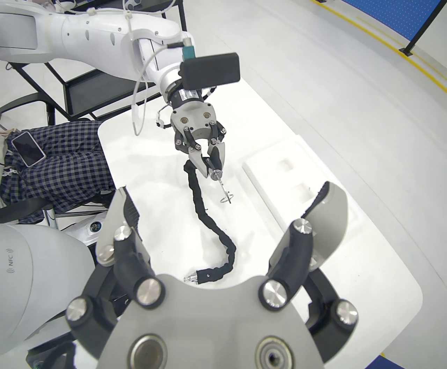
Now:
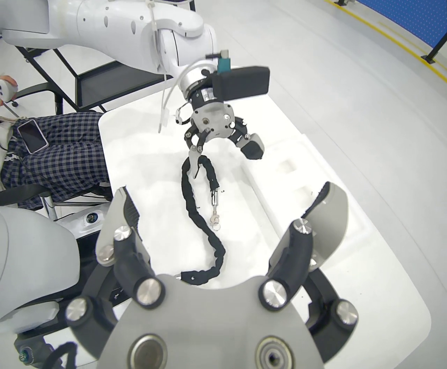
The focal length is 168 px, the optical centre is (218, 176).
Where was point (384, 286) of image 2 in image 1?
[378, 267]
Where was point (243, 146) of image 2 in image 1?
moved
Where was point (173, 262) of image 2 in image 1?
[186, 262]
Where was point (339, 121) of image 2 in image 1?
[326, 117]
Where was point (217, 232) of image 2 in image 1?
[226, 231]
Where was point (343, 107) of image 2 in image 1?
[328, 103]
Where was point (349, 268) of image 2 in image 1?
[346, 253]
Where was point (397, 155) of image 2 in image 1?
[380, 146]
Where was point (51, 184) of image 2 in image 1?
[52, 196]
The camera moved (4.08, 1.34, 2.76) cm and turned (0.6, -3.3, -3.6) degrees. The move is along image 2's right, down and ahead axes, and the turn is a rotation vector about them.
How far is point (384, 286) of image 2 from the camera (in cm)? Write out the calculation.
In image 1: (378, 267)
Lens distortion: too large to triangulate
Estimated depth ≈ 35.5 cm
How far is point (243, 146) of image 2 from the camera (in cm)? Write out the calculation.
In image 1: it moved, so can't triangulate
Estimated depth ≈ 31.8 cm
